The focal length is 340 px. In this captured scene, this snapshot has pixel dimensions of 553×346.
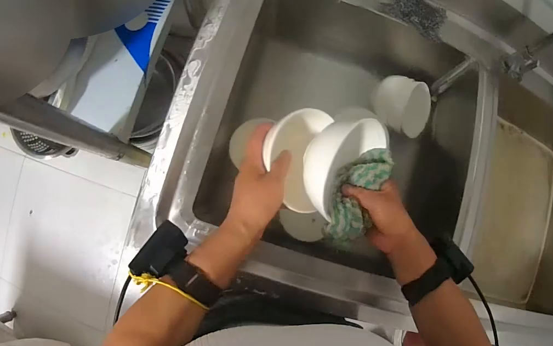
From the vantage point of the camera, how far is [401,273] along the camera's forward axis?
37.9 cm

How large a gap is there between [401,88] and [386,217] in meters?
0.37

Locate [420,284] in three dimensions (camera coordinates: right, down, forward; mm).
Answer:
(174, 129, 358)

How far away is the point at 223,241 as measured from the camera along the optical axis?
0.33 metres

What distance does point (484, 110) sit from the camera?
50.6cm

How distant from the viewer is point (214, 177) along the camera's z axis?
501mm

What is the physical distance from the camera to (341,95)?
2.225 feet

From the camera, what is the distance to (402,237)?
1.230 feet

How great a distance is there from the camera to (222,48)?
47.6cm

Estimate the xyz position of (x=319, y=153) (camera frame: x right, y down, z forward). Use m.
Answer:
(0.046, -0.021, 0.353)

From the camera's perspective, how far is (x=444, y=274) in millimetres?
357

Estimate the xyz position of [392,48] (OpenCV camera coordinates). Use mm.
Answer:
(253, -263, 655)

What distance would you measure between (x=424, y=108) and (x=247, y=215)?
52.3 centimetres

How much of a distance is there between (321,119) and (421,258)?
0.20 m

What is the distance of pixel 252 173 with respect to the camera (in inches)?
14.53
